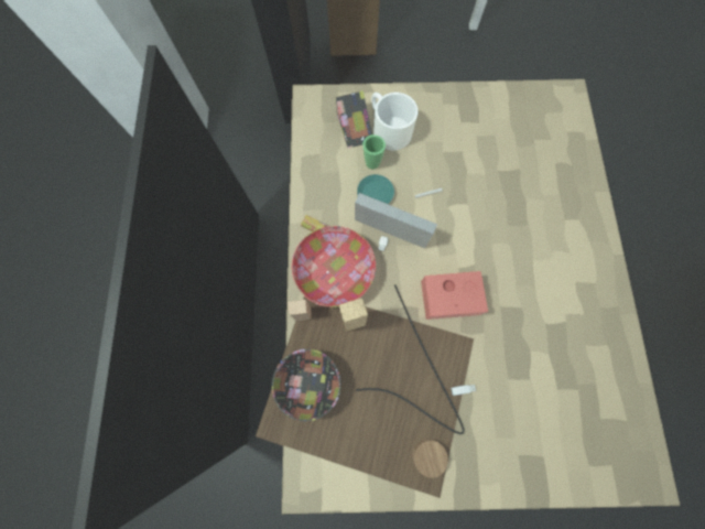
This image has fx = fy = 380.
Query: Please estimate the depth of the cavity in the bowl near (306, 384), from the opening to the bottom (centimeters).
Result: 5.1 centimeters.
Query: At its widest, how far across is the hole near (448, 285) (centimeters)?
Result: 2.6 centimeters.
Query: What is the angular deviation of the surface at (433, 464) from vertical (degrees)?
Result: 90 degrees.
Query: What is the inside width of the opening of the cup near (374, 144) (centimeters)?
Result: 4.1 centimeters.
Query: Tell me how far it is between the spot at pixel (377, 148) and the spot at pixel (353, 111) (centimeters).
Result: 11.2 centimeters.
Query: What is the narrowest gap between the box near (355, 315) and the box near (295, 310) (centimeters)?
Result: 6.5 centimeters.
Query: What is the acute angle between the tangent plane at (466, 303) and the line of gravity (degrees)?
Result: 90 degrees.
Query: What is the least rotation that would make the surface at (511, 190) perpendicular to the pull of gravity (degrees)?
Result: 0 degrees.
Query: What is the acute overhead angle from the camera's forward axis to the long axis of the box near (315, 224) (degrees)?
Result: 62 degrees.
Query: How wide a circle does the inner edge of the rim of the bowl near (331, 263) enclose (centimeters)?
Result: 17.1 centimeters.
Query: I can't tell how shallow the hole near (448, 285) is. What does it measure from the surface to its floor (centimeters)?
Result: 1.5 centimeters.
